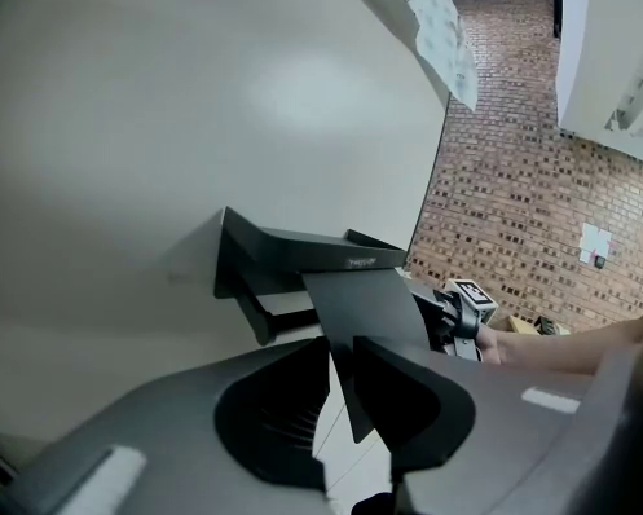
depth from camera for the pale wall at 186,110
0.118 meters, roughly.

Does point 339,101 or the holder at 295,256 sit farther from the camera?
I think point 339,101.

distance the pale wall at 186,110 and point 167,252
Roughly 0.120 meters.

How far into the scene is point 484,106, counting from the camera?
The depth is 1.383 meters.

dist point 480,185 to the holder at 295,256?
About 2.198 meters apart.

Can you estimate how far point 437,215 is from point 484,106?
About 1.444 meters, straight-line.

